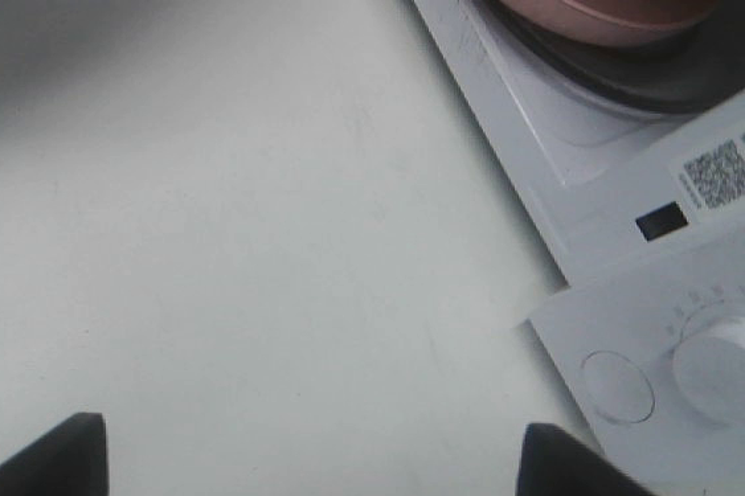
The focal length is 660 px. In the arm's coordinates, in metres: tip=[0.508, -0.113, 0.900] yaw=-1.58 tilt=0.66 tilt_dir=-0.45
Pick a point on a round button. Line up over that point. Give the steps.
Round button: pixel (619, 390)
Where the gripper would land: (187, 455)
Offset right in the picture ≈ 0.185 m
Offset up in the picture ≈ 0.028 m
Picture right, in the arm's axes = (cos(yaw), sin(yaw)) = (cos(-1.58), sin(-1.58)) = (-0.009, -1.000)
Picture up, in the arm's axes = (-sin(yaw), cos(yaw)) = (1.000, -0.009)
Move = offset right × picture right + offset up × picture up = 0.185 × (-0.009, -1.000) + 0.028 × (1.000, -0.009) = (0.026, -0.185) m
New position = tip + move = (0.508, -0.113) + (0.026, -0.185) = (0.534, -0.298) m
Distance to move = √(0.026² + (-0.185)²) = 0.187 m
Lined up before moving (within 0.02 m)? 0.187 ≥ 0.02, so no
